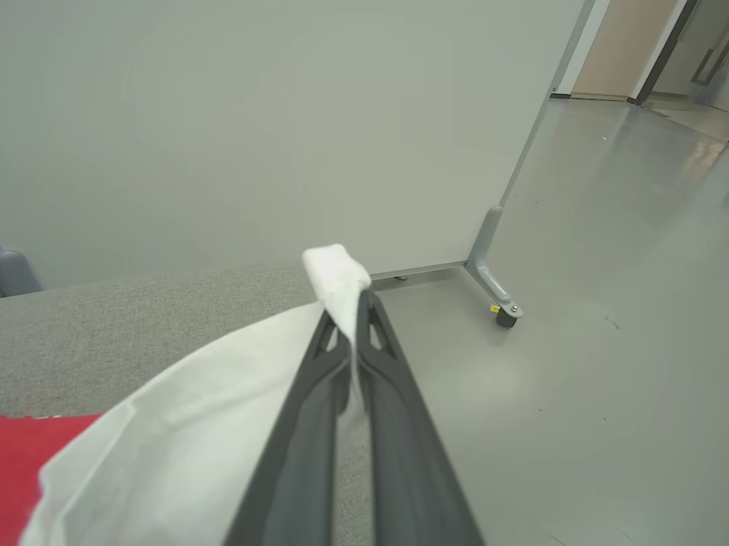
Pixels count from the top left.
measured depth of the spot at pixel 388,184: 75.6cm
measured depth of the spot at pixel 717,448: 81.5cm
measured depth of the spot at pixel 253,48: 50.1cm
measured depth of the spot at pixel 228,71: 50.5cm
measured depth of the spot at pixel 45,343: 24.8cm
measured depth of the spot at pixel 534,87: 74.7cm
